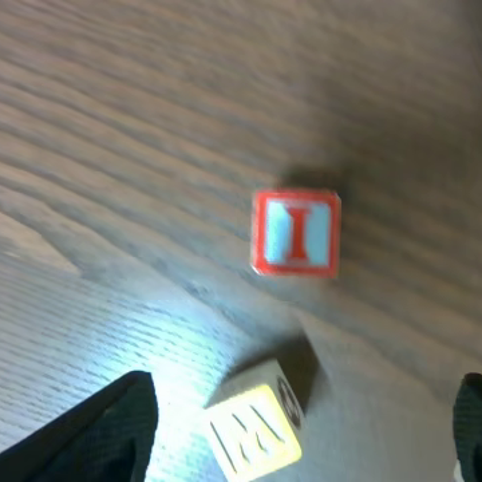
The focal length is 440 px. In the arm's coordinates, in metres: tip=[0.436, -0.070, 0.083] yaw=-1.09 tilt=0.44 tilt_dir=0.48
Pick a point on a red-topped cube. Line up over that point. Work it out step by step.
Red-topped cube: pixel (296, 213)
Spot straight below the gripper: (299, 316)
Error right in the picture: about -0.002 m
Error up in the picture: about 0.043 m
Picture right, in the arm's axes = (cos(yaw), sin(yaw)) = (cos(-1.09), sin(-1.09)) = (0.462, -0.887)
Picture up, in the arm's axes = (-sin(yaw), cos(yaw)) = (0.887, 0.462)
Move = error right * picture right + error up * picture up = -0.002 * (0.462, -0.887) + 0.043 * (0.887, 0.462) = (0.037, 0.022) m
New position = tip + move = (0.436, -0.070) + (0.037, 0.022) = (0.473, -0.048) m
Length of the move = sqrt(0.037^2 + 0.022^2) = 0.043 m
Lined up before moving (within 0.02 m)? 0.043 >= 0.02, so no
